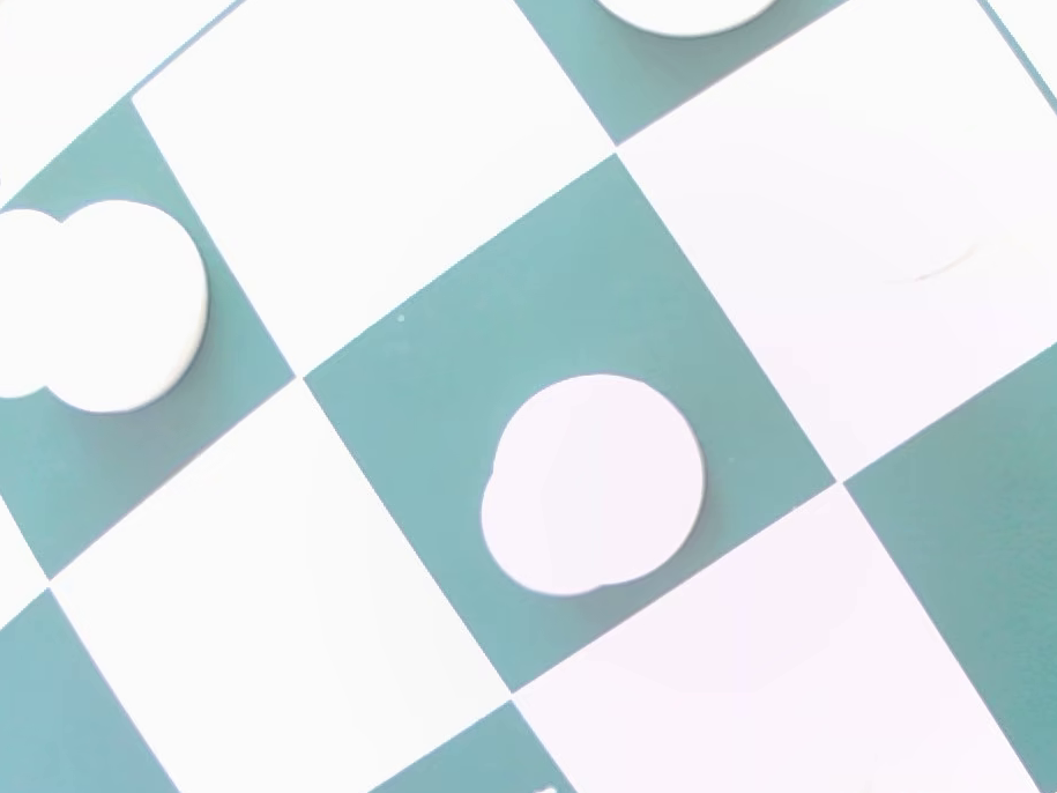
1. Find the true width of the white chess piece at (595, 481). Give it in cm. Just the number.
2.0
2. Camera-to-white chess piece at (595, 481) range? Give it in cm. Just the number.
13.1
